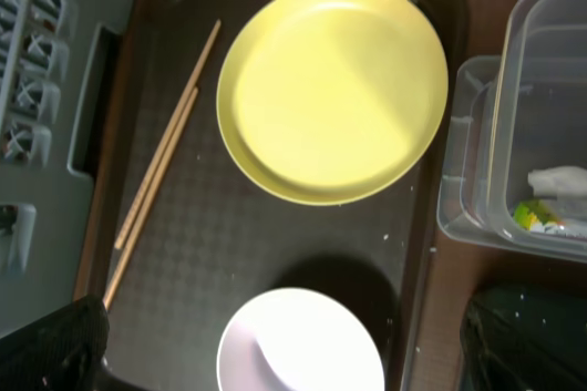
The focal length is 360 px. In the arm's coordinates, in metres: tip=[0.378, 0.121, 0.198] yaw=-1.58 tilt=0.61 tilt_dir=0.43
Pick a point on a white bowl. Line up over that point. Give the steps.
White bowl: at (298, 352)
Where the gripper would land: (352, 268)
Gap right in the picture: about -0.044 m
Gap up in the picture: about -0.068 m
Picture right, in the arm's axes = (cos(yaw), sin(yaw)) = (cos(-1.58), sin(-1.58)) = (-0.009, -1.000)
Picture up, in the arm's axes = (-sin(yaw), cos(yaw)) = (1.000, -0.009)
Move = gap right * picture right + gap up * picture up = -0.044 * (-0.009, -1.000) + (-0.068) * (1.000, -0.009) = (-0.068, 0.045) m
Goal = tip + move = (0.378, 0.121) + (-0.068, 0.045) = (0.310, 0.166) m
Length of the move = sqrt((-0.068)^2 + 0.045^2) = 0.082 m
Lined up to begin with (within 0.02 m)? 0.082 >= 0.02, so no
